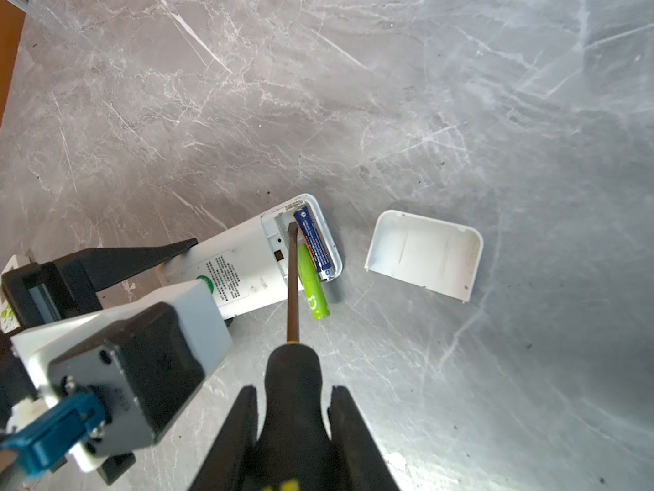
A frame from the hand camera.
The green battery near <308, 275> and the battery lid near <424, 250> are 67 mm apart.
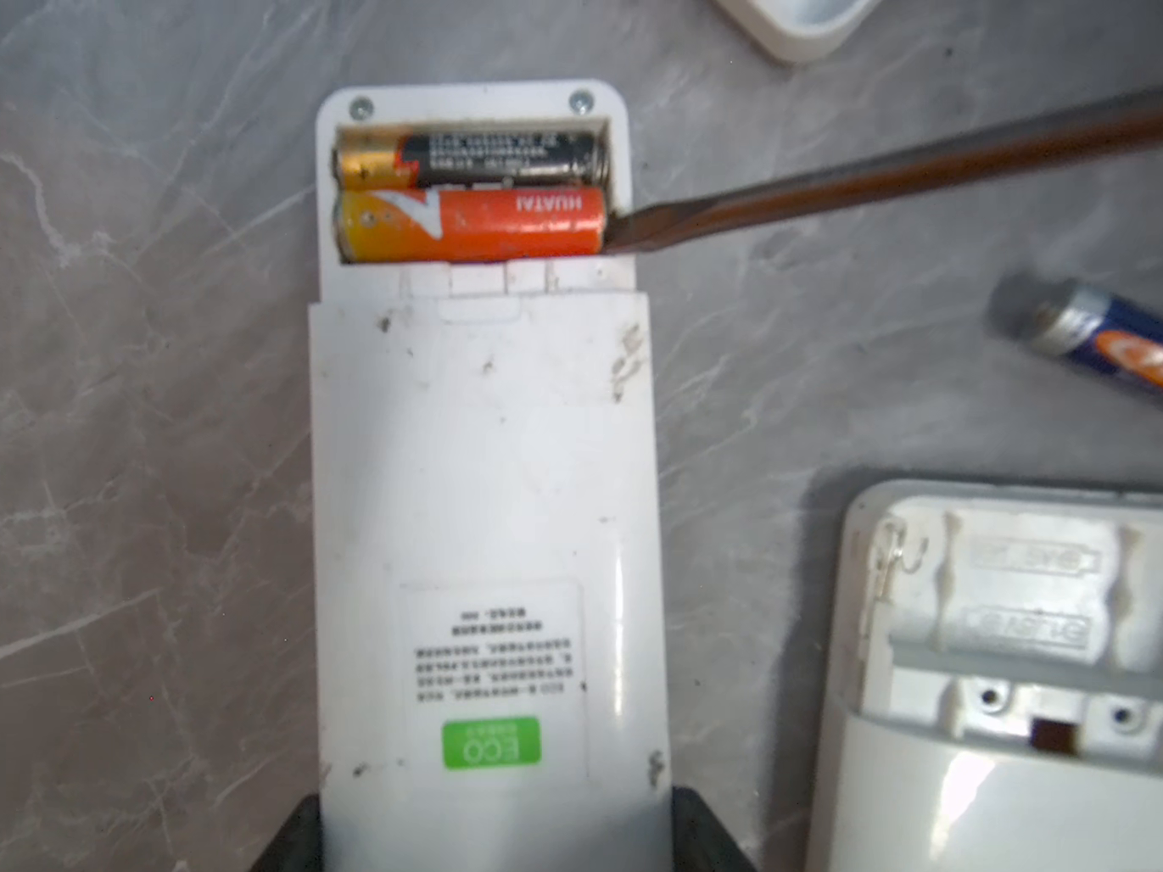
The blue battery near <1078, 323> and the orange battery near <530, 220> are 81 mm apart.
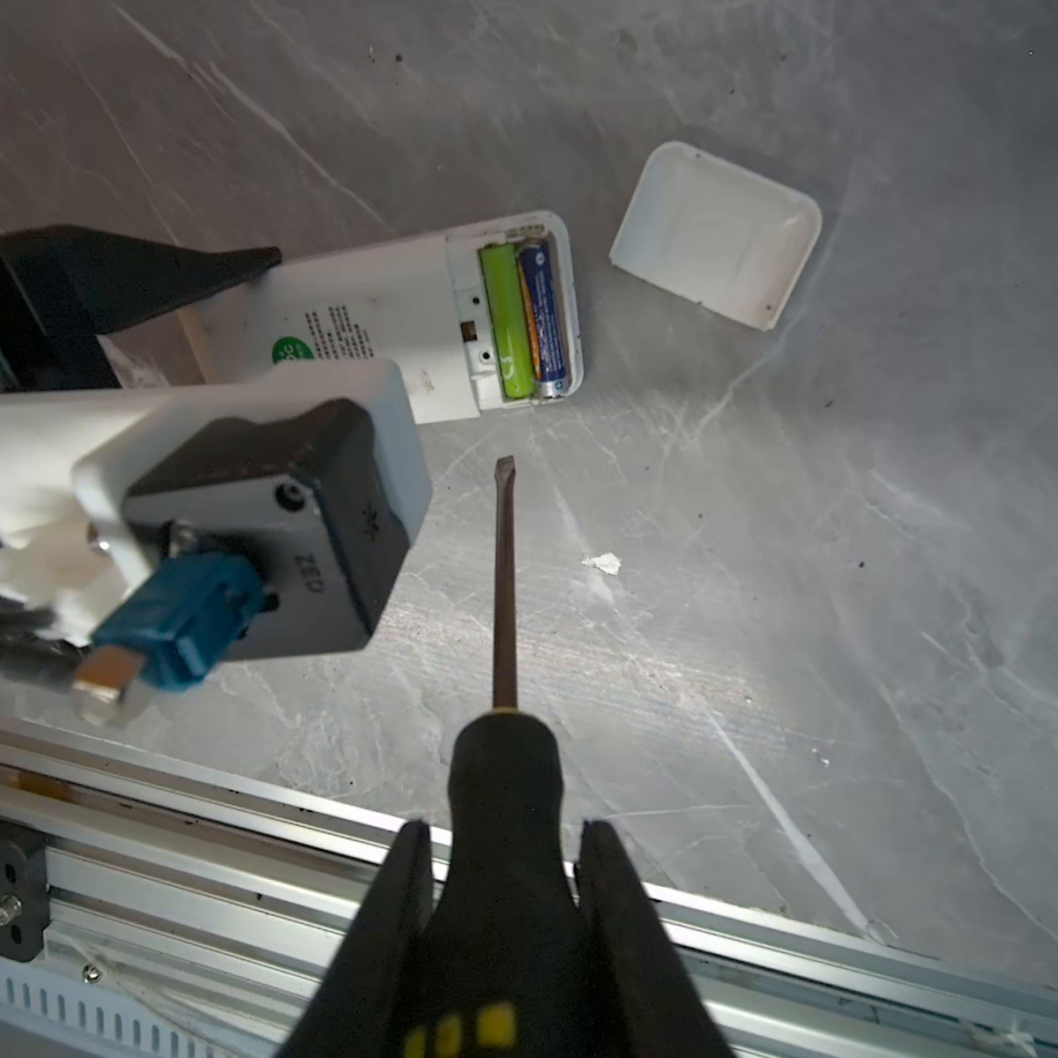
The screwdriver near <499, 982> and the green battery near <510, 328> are 156 mm apart.
